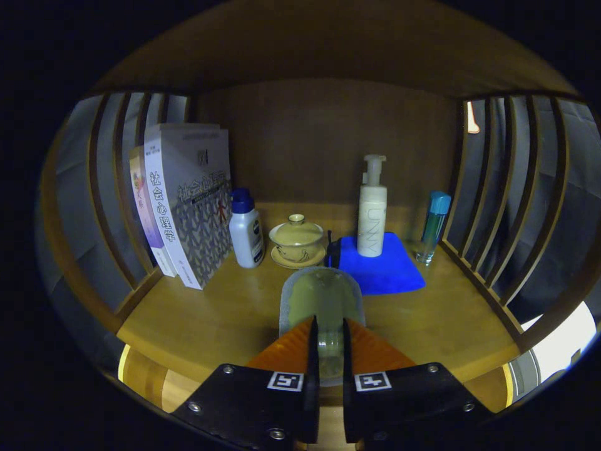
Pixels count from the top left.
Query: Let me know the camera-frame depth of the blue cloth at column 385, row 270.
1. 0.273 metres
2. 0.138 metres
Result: 1.
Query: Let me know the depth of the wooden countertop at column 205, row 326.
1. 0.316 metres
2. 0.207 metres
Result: 2.
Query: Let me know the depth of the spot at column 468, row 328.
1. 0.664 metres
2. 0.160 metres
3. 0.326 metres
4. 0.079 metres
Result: 2.
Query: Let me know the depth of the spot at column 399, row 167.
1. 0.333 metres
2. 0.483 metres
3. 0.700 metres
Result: 1.
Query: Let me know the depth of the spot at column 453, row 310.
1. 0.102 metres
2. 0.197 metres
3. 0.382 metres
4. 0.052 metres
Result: 2.
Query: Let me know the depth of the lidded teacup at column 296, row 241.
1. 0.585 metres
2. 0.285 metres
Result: 2.
